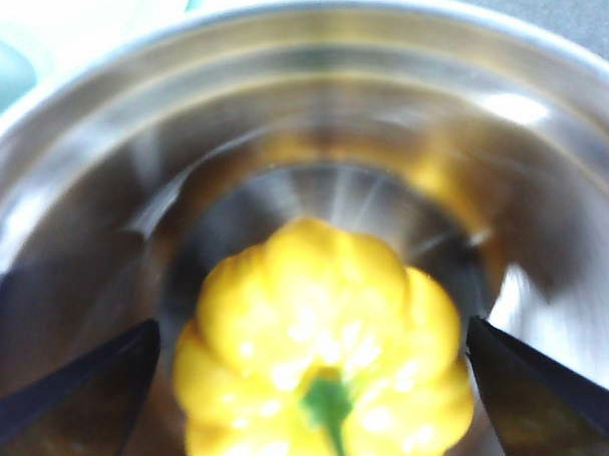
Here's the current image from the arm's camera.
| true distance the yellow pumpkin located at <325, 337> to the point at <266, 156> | 0.087 meters |
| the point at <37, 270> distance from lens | 0.118 meters |
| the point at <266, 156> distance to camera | 0.167 meters |
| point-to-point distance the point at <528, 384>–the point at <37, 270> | 0.119 meters |
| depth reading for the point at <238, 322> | 0.102 meters |
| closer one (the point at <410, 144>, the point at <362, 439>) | the point at <362, 439> |
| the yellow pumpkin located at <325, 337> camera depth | 0.099 meters |
